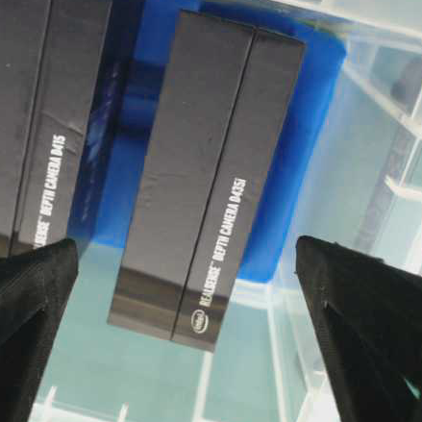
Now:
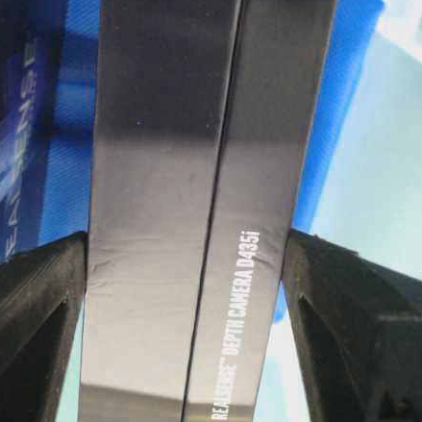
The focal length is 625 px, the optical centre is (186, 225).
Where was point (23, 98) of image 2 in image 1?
[108, 97]
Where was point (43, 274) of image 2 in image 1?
on the gripper
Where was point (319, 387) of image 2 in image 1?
on the gripper
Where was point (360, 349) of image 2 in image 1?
on the gripper
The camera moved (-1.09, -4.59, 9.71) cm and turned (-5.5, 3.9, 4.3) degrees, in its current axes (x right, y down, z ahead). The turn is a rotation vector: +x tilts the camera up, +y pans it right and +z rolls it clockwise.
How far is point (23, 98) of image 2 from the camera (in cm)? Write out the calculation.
Match in image 1: (108, 97)
Lens distortion: small
With the camera's turn undone = (108, 97) rotated by (5.5, -3.9, -4.3) degrees = (50, 39)
Disparity in y = 39 - 98 = -59 px
Pixels from centre = 39 - 225 = -186 px
Depth = (focal length * move down - pixels from centre * move ahead) / disparity = (625 * (-4.59) - (-186) * 9.71) / (-59) = (-2868.75 - (-1806.06)) / (-59) = -1062.69 / (-59) = 18.0 cm
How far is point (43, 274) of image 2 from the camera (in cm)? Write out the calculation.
Match in image 1: it moves with the camera, so can't triangulate
Depth: about 11.9 cm
